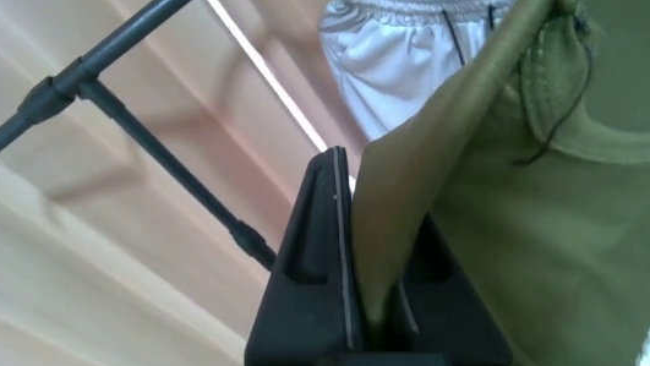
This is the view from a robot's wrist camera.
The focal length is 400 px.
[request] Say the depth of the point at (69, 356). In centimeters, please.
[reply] Around 84.2 cm.
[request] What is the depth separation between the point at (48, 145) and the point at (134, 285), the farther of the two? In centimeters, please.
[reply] Around 21.1 cm.
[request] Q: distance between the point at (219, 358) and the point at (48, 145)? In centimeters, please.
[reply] Around 66.2 cm.
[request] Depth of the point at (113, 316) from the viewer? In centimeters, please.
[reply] Around 84.1 cm.
